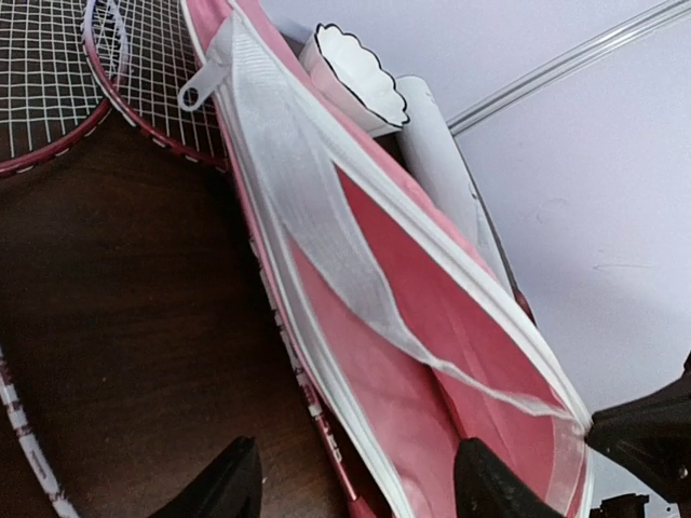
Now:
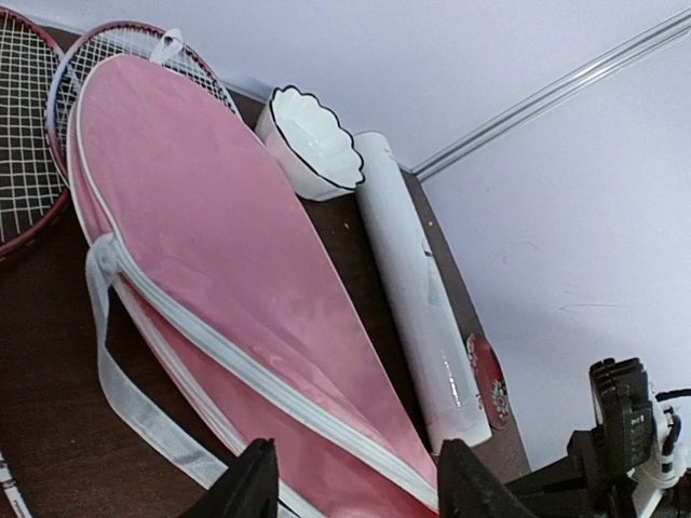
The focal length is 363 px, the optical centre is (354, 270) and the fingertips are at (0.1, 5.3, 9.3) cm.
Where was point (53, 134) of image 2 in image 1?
[91, 44]
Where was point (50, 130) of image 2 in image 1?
[87, 40]
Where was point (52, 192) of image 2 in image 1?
[88, 103]
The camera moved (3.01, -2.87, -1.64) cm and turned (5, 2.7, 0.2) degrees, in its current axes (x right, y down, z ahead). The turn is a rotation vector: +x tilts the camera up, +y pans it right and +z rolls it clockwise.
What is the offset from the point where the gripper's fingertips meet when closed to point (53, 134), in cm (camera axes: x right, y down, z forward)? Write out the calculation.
In image 1: (91, 44)
Lens distortion: too large to triangulate
Estimated depth: about 15.6 cm
Right of the camera: about -18.1 cm
Down from the camera: about -8.2 cm
Offset = (right, down, depth) - fingertips = (-18.1, -8.2, 15.6) - (0.1, 5.3, 9.3) = (-18.2, -13.5, 6.3) cm
Between the fingers? no
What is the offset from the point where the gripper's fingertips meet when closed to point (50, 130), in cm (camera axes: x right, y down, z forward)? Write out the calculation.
In image 1: (87, 40)
Lens distortion: too large to triangulate
Estimated depth: about 15.4 cm
Right of the camera: about -18.3 cm
Down from the camera: about -8.4 cm
Offset = (right, down, depth) - fingertips = (-18.3, -8.4, 15.4) - (0.1, 5.3, 9.3) = (-18.4, -13.7, 6.1) cm
Between the fingers? no
